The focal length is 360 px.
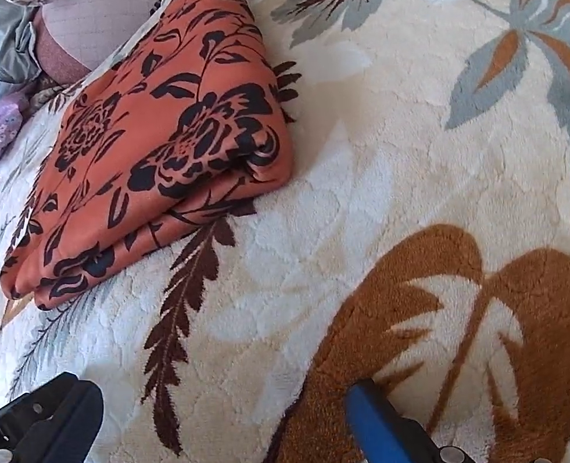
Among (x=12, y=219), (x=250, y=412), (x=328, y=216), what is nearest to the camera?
(x=250, y=412)

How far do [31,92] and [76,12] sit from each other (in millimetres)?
232

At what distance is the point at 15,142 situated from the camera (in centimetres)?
60.7

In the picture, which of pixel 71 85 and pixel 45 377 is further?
pixel 71 85

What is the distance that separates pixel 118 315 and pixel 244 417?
4.17 inches

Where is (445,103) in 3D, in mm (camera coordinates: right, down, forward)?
(74, -59, 144)

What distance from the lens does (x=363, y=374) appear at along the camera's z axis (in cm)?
11.3

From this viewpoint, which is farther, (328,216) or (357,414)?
(328,216)

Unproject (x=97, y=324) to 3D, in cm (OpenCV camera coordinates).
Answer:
(-11.5, 5.6, 19.3)

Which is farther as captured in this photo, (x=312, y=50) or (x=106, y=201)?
(x=312, y=50)

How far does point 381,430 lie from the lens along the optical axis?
0.273 ft

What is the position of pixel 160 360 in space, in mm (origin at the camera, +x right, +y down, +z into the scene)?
(-58, 61, 154)

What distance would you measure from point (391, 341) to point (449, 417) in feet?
0.108

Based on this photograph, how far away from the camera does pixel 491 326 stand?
98 mm

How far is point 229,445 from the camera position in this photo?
12.1 cm

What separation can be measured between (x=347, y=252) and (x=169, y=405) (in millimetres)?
102

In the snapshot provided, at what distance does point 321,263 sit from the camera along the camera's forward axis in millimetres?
140

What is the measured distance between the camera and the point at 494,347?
95 millimetres

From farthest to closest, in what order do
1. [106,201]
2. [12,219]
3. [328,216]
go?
[12,219] > [106,201] > [328,216]

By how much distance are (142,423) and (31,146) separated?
0.674 metres

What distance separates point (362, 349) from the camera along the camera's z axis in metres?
0.116

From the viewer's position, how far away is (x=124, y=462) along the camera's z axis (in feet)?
0.454

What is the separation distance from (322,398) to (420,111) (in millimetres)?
128
